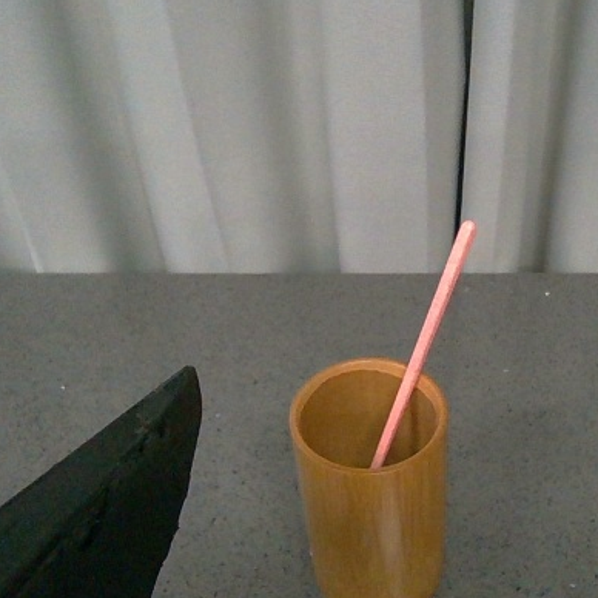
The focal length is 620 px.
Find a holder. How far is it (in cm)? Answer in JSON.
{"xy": [370, 486], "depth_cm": 28.3}
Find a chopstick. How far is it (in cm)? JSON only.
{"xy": [424, 338], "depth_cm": 32.3}
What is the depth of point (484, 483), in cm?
42.4
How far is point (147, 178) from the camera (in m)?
0.628
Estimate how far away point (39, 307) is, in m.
0.620
